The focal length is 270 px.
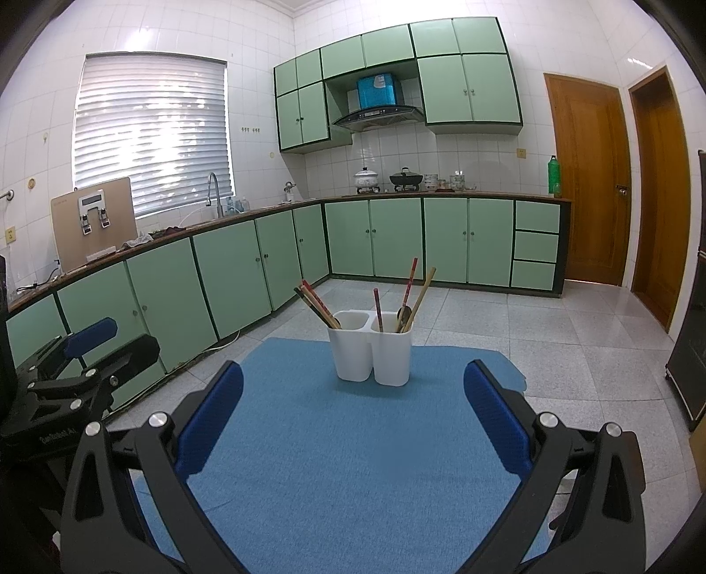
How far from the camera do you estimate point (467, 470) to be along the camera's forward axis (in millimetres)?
289

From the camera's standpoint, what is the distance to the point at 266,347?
0.651m

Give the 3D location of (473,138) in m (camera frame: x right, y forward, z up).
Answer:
(1.089, 2.029, 1.370)

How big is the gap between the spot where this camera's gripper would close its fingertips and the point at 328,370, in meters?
0.446

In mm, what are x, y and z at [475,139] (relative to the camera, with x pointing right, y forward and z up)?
(1109, 2023, 1366)

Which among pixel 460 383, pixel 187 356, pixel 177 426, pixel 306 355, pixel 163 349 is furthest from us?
pixel 187 356

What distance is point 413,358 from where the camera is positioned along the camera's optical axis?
55.9 centimetres

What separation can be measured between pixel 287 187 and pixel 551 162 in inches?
97.89

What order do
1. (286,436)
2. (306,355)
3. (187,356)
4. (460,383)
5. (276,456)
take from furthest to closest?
(187,356)
(306,355)
(460,383)
(286,436)
(276,456)

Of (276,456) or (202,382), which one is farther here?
(202,382)

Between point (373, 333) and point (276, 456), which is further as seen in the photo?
point (373, 333)

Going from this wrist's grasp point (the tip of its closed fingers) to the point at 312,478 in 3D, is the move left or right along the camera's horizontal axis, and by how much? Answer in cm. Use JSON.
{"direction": "left", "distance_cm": 6.0}

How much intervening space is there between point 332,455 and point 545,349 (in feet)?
4.627

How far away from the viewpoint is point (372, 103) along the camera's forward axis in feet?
6.724

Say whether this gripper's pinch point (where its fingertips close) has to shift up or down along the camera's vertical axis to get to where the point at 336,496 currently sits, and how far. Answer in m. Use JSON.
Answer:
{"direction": "down", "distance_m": 0.238}

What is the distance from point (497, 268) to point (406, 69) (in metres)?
1.913

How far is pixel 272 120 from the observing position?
234.9cm

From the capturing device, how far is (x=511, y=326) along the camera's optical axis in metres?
1.494

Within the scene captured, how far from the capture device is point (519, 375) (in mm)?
492

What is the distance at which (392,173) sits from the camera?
2.521 m

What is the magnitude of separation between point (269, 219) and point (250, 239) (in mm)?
237

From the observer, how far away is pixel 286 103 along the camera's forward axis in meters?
2.264

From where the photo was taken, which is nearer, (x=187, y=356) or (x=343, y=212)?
(x=187, y=356)

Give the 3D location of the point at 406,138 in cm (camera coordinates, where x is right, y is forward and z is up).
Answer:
(50.4, 232.4, 146.2)

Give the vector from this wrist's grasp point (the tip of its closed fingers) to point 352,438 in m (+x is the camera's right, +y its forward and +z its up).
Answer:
(-0.005, 0.248, -0.197)

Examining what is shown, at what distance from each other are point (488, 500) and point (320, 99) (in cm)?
282.8

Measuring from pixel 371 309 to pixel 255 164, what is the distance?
1.746 metres
